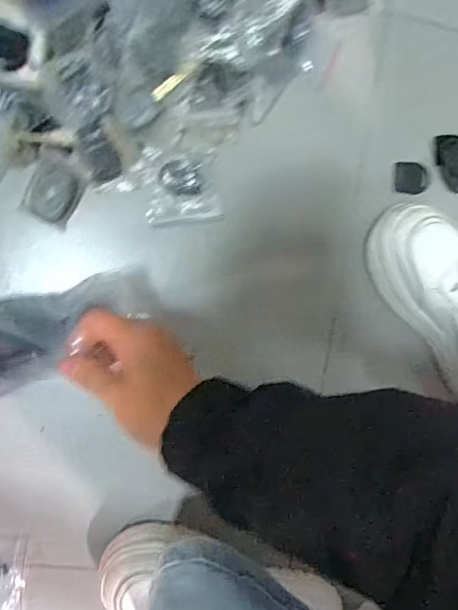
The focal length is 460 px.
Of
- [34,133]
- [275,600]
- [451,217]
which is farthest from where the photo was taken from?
[451,217]

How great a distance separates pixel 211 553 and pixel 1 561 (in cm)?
22.5

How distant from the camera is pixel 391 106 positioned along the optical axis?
47.3 cm

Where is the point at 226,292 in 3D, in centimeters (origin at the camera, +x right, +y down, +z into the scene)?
(-0.2, -1.3, 46.9)

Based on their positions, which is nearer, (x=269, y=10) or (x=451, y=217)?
(x=269, y=10)

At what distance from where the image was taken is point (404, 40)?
1.530ft

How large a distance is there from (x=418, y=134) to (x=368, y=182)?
0.072 metres

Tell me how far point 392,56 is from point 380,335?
0.931 feet

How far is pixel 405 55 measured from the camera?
18.42 inches

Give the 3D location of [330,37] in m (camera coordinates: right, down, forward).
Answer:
(0.099, -0.261, 0.451)

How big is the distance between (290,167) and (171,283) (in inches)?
6.52

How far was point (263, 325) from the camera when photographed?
476 mm

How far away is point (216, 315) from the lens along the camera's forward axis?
0.466m

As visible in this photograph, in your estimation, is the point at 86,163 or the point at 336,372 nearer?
the point at 86,163

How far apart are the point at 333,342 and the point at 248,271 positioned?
11.4 centimetres

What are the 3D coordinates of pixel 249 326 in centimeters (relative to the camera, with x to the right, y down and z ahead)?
(2.1, 2.2, 47.4)

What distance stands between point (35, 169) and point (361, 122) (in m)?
0.321

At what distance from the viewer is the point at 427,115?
478 millimetres

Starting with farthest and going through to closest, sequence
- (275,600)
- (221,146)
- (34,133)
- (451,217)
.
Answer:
(451,217) > (221,146) > (34,133) > (275,600)

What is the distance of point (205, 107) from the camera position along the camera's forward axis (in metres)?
0.425

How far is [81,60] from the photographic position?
0.391 m

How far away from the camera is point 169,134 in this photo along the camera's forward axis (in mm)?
439
